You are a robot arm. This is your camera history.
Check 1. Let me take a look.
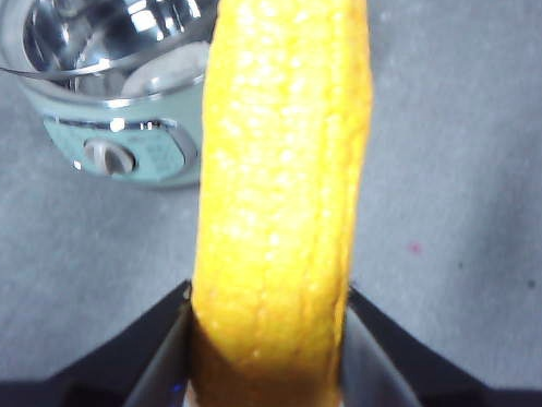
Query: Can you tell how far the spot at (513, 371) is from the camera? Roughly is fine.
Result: About 359 millimetres.
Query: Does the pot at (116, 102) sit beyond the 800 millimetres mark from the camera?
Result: No.
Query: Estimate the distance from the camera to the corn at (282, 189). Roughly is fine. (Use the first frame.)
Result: About 97 millimetres.
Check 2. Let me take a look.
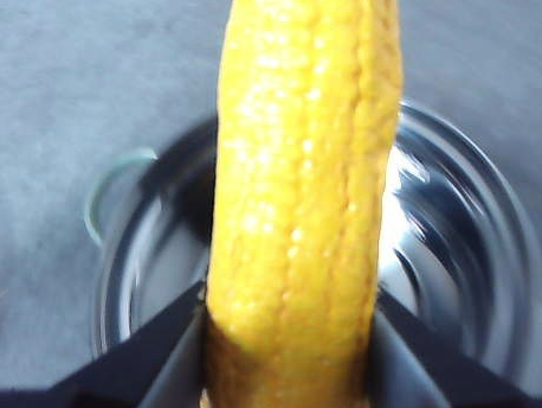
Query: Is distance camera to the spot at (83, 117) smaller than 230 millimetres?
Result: No.
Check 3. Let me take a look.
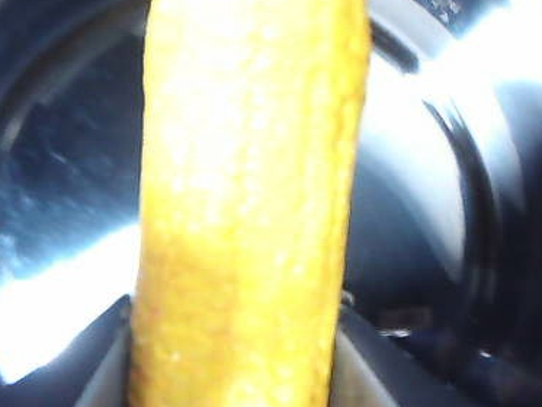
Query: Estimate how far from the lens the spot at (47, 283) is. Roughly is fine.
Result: About 174 millimetres.
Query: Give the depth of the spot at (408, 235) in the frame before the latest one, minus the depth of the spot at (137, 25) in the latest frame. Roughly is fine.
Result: 178 millimetres.
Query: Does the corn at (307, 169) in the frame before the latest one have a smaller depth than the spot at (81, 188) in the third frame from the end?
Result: Yes.
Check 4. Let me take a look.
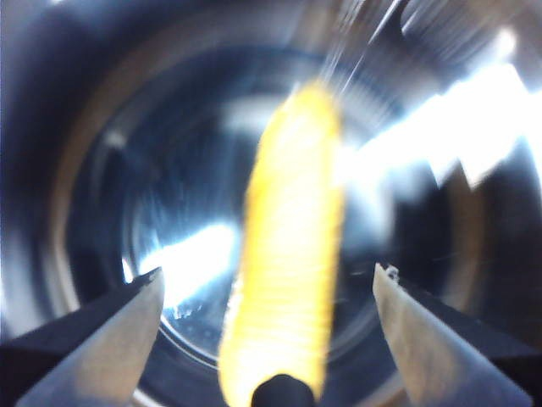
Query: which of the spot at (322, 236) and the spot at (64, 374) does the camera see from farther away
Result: The spot at (322, 236).
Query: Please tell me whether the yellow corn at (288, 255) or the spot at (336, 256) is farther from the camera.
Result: The spot at (336, 256).
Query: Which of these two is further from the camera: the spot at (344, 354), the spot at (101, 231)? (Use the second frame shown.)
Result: The spot at (101, 231).
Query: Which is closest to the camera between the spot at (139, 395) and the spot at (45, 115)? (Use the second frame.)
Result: The spot at (139, 395).
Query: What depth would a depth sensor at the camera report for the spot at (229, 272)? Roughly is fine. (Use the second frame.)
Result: About 103 millimetres.
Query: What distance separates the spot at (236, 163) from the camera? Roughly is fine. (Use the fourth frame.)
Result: About 193 millimetres.
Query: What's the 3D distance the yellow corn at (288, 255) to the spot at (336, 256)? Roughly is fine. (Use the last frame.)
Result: About 53 millimetres.
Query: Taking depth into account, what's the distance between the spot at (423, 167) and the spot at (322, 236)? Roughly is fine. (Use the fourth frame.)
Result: About 59 millimetres.
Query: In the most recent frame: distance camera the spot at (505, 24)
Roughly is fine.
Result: About 126 millimetres.
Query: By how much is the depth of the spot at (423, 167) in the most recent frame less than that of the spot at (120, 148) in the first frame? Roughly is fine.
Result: 203 millimetres.
